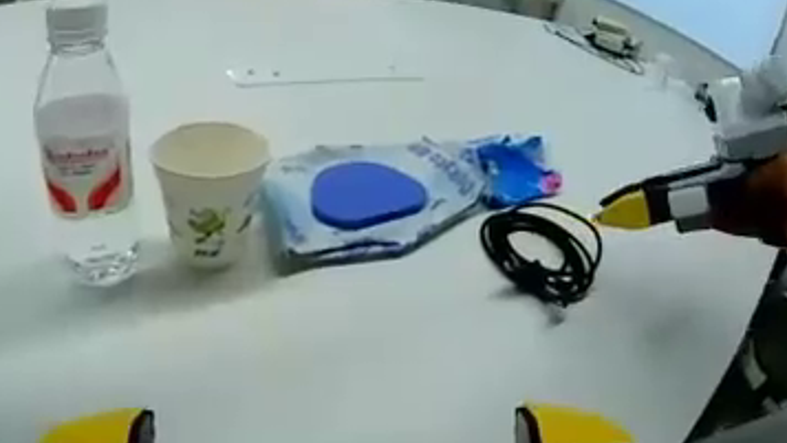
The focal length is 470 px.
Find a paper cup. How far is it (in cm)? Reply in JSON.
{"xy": [221, 190], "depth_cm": 26.3}
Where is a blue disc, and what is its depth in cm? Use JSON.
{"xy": [353, 192], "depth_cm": 38.8}
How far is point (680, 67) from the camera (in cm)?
190.4
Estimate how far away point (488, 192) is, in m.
0.43
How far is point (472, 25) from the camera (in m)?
1.14
